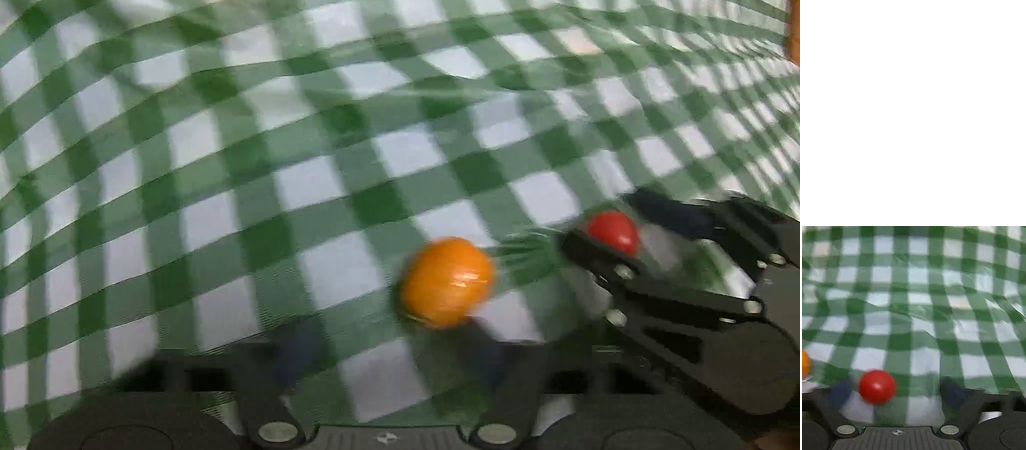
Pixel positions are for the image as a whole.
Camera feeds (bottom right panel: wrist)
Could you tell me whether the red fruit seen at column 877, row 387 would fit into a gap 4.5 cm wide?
yes
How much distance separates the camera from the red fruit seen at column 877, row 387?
roughly 13.0 cm
